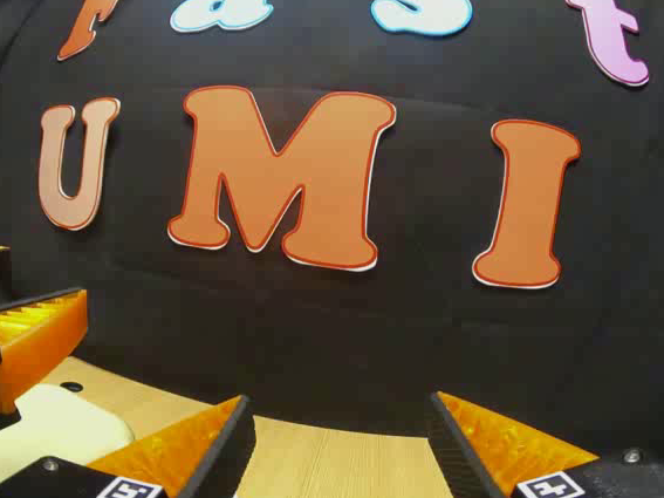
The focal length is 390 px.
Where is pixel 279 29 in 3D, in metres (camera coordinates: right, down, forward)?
(-0.094, -0.439, 0.559)

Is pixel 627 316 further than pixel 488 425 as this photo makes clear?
Yes

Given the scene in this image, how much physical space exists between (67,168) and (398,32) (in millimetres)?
717

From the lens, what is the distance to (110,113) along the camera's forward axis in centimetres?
60.9

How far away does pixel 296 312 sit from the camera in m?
0.593

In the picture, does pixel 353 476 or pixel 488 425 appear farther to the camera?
pixel 353 476

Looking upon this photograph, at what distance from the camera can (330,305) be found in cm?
57.9

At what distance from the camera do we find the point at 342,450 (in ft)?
1.850

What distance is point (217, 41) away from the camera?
22.84 inches

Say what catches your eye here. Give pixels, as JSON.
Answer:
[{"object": "suitcase", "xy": [39, 441]}]

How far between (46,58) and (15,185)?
0.388 metres

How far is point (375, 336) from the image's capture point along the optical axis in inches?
22.69

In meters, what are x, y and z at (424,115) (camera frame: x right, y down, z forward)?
(0.139, -0.226, 0.521)

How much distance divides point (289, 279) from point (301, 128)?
0.268 metres

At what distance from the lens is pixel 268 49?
563 mm

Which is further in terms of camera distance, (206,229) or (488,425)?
(206,229)

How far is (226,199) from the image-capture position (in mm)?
587

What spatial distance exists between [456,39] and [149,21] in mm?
628
